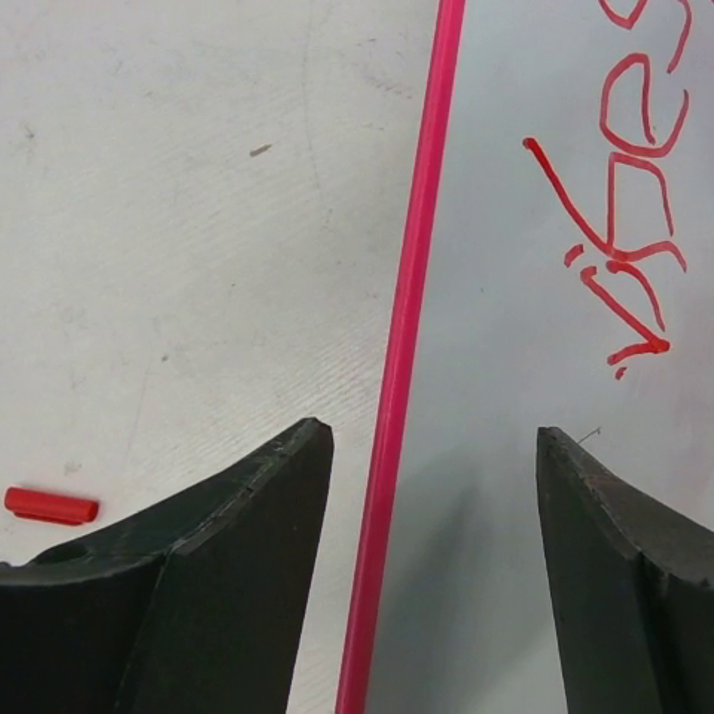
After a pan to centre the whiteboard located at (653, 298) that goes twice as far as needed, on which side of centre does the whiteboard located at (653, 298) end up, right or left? left
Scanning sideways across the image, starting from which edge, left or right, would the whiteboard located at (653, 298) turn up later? left
